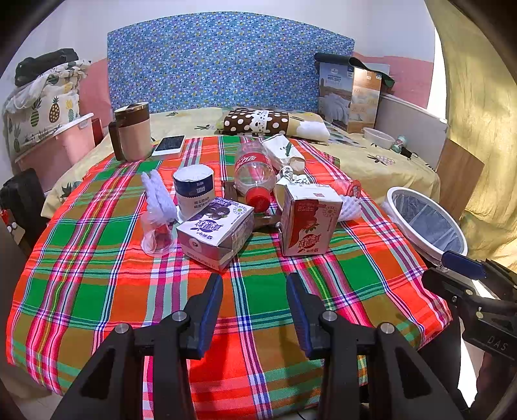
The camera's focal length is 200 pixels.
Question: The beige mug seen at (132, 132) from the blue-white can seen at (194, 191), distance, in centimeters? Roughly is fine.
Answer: Approximately 29 centimeters

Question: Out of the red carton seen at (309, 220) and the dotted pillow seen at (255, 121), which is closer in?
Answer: The red carton

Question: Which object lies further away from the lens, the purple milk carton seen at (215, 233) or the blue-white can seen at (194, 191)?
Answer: The blue-white can

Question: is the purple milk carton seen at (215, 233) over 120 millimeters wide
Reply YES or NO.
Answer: NO

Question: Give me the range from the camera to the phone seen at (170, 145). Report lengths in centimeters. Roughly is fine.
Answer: Approximately 43 centimeters

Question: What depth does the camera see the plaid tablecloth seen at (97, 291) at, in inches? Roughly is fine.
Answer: Approximately 6 inches

